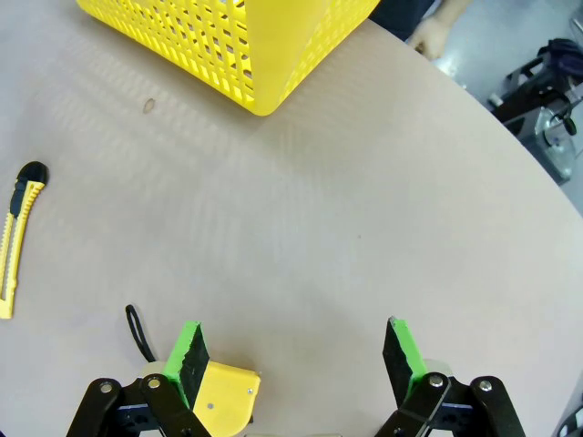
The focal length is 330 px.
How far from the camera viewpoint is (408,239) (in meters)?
0.27

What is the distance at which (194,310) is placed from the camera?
23.9 cm

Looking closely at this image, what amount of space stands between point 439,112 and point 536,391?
1.096ft

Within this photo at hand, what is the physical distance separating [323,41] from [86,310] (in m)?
0.28

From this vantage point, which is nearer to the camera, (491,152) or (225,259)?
(225,259)

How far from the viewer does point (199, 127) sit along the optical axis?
0.878ft

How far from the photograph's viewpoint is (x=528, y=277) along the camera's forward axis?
288 millimetres

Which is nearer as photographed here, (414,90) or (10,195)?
(10,195)

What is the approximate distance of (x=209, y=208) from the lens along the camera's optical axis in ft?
0.84

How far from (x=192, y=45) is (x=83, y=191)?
0.15 meters

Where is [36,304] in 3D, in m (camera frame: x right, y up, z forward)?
(-0.220, -0.068, 0.218)

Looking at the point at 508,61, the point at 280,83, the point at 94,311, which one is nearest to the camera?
the point at 280,83

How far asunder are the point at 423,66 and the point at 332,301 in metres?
0.27

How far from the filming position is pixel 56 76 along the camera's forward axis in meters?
0.26

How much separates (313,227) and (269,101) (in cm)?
10.5

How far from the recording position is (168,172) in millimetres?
256

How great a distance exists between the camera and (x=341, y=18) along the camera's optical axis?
0.21m

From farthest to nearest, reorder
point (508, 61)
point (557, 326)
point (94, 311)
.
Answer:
1. point (508, 61)
2. point (557, 326)
3. point (94, 311)

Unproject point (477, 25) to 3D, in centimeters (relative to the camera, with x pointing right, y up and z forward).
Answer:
(126.9, 136.7, 169.3)

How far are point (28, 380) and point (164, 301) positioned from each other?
163mm

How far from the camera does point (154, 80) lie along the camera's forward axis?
27.1 centimetres

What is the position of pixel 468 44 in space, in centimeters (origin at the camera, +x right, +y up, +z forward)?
(110.3, 113.0, 162.6)

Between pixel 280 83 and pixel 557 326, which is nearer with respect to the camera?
pixel 280 83
